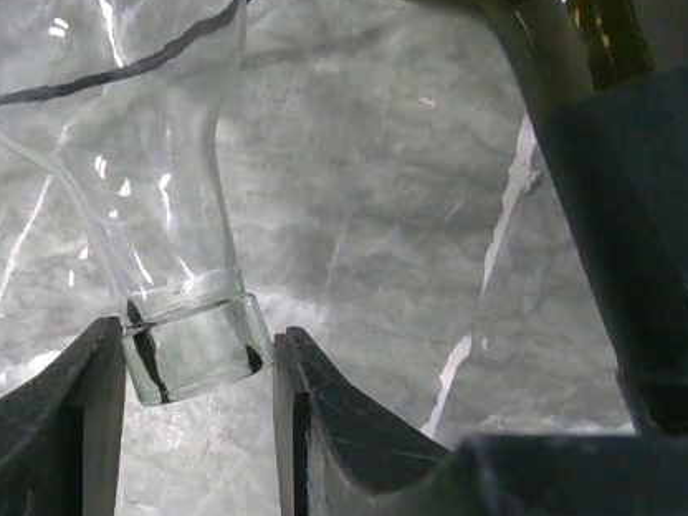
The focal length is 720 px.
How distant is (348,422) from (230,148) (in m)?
0.113

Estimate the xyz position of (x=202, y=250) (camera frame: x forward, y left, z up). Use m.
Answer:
(0.145, 0.029, 0.002)

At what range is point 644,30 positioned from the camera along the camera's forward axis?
10.9 centimetres

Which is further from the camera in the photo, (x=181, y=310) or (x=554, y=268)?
(x=554, y=268)

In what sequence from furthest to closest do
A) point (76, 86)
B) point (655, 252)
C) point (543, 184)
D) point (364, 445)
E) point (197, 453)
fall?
point (197, 453) → point (543, 184) → point (76, 86) → point (655, 252) → point (364, 445)

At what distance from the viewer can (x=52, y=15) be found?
0.439 ft

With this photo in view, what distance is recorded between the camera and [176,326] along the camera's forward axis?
0.143 m

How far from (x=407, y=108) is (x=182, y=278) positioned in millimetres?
71

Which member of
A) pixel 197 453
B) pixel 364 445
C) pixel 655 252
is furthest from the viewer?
pixel 197 453

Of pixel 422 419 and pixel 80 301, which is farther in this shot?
pixel 80 301

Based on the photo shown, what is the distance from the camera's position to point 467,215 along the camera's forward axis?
6.91 inches

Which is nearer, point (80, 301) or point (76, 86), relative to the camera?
point (76, 86)

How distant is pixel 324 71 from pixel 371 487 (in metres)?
0.133

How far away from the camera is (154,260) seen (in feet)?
0.467

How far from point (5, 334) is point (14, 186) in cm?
4.7

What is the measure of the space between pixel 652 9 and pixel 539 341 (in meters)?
0.085

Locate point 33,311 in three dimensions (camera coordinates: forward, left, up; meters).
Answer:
(0.210, 0.096, -0.017)

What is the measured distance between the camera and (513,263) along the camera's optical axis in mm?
174

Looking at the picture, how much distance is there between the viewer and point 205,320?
144 millimetres

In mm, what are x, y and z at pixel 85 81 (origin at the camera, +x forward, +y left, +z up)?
(136, 51, 35)

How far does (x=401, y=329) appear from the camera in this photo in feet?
0.596

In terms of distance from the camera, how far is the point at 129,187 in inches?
5.59

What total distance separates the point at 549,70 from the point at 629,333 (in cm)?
4.2
